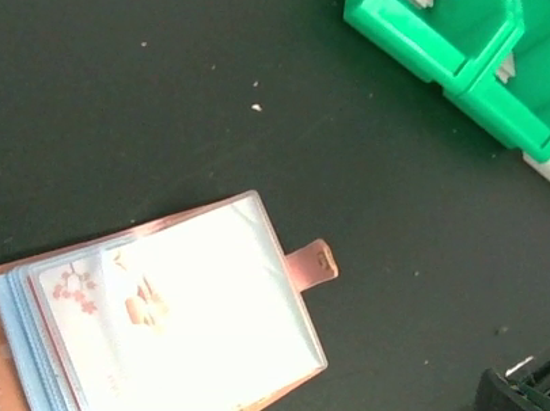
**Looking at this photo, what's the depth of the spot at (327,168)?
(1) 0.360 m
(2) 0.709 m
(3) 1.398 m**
(1)

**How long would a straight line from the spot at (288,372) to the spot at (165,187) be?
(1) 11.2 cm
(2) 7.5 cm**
(1)

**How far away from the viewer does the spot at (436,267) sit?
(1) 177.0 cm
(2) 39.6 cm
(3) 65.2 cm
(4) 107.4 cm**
(2)

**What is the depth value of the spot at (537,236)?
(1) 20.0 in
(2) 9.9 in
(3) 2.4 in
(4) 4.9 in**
(1)

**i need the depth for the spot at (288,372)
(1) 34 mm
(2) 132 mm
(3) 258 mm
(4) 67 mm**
(3)

